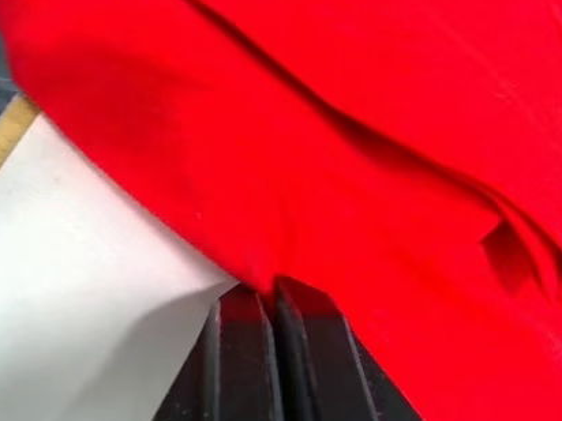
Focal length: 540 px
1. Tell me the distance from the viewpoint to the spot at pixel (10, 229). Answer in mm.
88 millimeters
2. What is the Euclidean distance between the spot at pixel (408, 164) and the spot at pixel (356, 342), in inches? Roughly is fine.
2 inches
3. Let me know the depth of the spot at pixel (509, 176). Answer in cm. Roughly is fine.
11 centimeters
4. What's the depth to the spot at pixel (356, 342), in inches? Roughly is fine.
3 inches
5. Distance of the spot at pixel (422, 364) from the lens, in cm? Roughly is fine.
11 centimeters
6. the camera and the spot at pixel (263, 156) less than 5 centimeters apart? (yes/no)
No
